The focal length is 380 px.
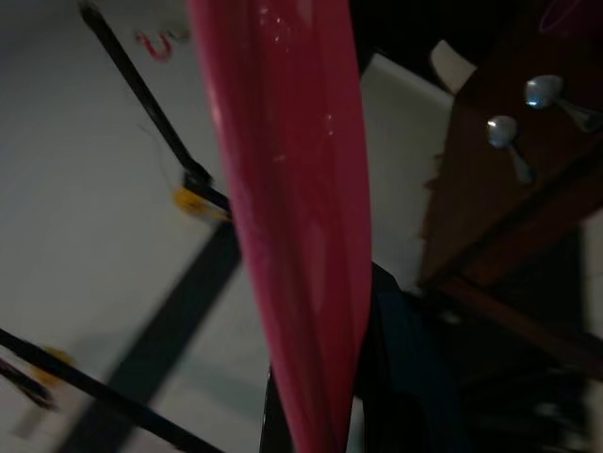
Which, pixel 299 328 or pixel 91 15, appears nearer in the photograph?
pixel 299 328

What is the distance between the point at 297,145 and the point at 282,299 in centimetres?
3.1

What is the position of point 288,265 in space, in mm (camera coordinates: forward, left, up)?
(73, 3, -8)

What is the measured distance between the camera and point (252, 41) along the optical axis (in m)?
0.07

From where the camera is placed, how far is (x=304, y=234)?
7.9 cm

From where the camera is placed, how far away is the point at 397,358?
0.08 m

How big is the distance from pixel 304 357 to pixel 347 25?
0.278 feet

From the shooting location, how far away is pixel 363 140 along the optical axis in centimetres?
9.9

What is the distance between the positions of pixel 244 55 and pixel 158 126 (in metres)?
1.06

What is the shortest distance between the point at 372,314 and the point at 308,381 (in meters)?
0.02

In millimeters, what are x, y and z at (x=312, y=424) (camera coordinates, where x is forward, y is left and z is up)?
(76, -2, -40)

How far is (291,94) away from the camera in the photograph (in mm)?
78

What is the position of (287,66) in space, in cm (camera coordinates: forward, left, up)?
(7.8, 0.3, 3.2)

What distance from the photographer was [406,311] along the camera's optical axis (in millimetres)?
83

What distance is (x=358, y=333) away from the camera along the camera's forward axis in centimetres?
7.9

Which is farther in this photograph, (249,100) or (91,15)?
(91,15)

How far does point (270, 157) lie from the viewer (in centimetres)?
7.0

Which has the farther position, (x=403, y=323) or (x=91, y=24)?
(x=91, y=24)

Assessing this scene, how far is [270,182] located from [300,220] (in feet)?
0.04

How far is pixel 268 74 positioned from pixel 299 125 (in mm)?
12

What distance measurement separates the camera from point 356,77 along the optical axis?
100 mm
